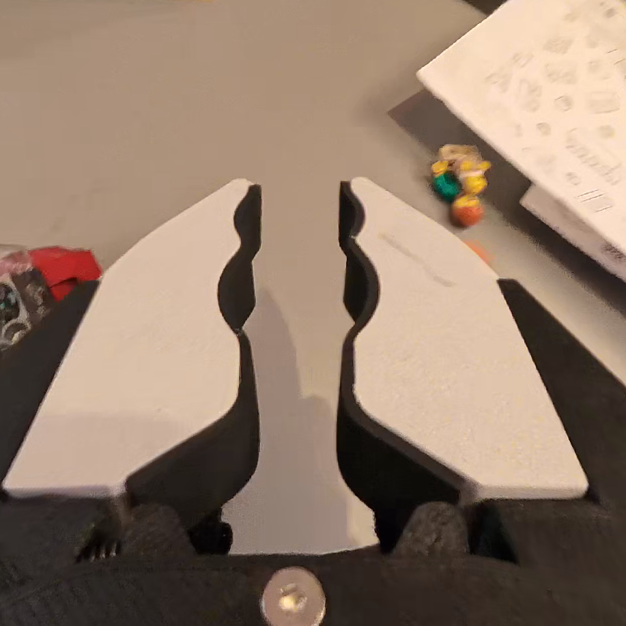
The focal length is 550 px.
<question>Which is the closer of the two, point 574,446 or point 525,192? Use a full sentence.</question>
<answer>Comparing point 574,446 with point 525,192, the nearer to the camera is point 574,446.</answer>
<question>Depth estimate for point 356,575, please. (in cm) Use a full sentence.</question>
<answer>The depth of point 356,575 is 5.7 centimeters.</answer>
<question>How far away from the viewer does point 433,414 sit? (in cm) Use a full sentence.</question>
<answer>In this image, the depth of point 433,414 is roughly 7.5 centimeters.</answer>
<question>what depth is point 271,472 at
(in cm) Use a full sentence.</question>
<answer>The estimated depth of point 271,472 from the camera is 19.7 centimeters.</answer>
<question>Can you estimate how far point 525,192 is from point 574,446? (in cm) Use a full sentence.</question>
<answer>A straight line from point 574,446 to point 525,192 would be 21.7 centimeters long.</answer>
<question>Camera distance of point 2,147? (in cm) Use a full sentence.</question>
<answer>Looking through the camera, point 2,147 is about 21.6 centimeters away.</answer>
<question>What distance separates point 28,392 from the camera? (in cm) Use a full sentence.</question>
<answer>The scene depth at point 28,392 is 7.7 centimeters.</answer>
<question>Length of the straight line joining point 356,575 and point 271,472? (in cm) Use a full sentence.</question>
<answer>The real-world distance between point 356,575 and point 271,472 is approximately 14.4 centimeters.</answer>
